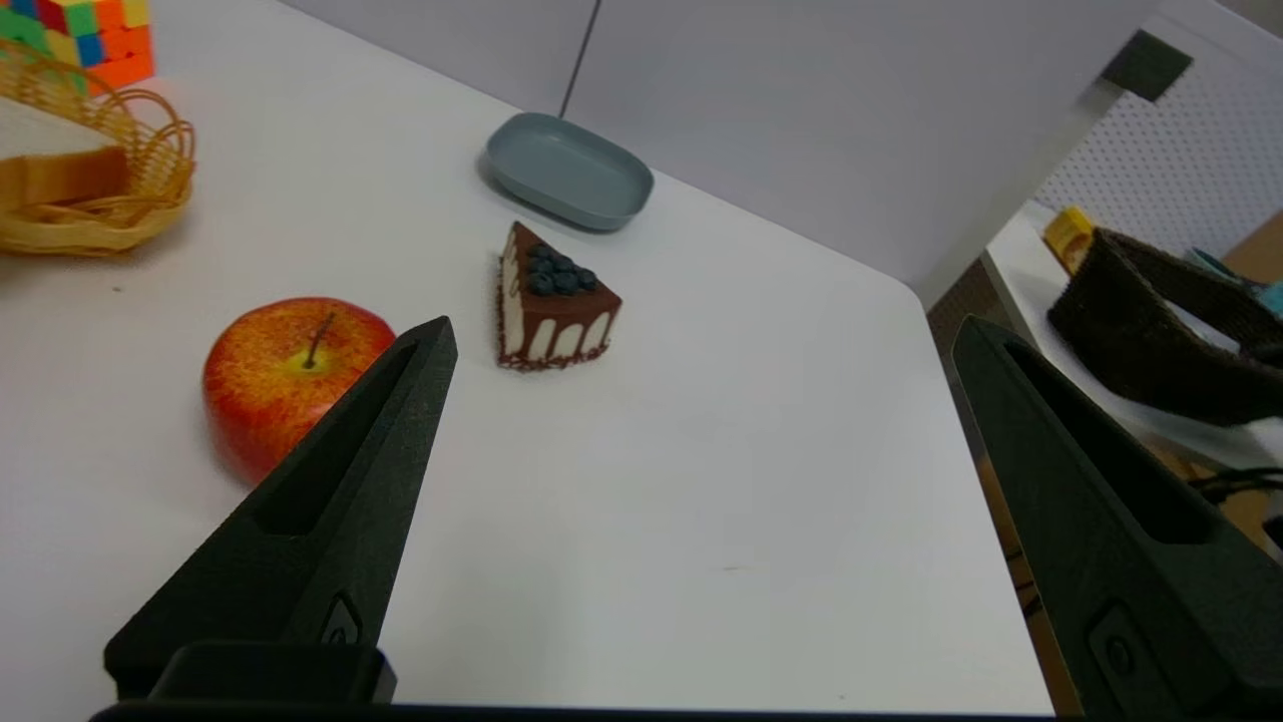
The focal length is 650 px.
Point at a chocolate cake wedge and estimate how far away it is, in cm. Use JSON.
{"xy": [548, 299], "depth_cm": 36.7}
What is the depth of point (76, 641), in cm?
21.8
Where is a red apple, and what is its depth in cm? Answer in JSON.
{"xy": [285, 372], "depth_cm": 24.5}
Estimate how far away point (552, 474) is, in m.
0.340
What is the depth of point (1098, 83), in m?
0.532
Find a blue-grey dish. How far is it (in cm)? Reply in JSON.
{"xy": [568, 169], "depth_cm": 56.0}
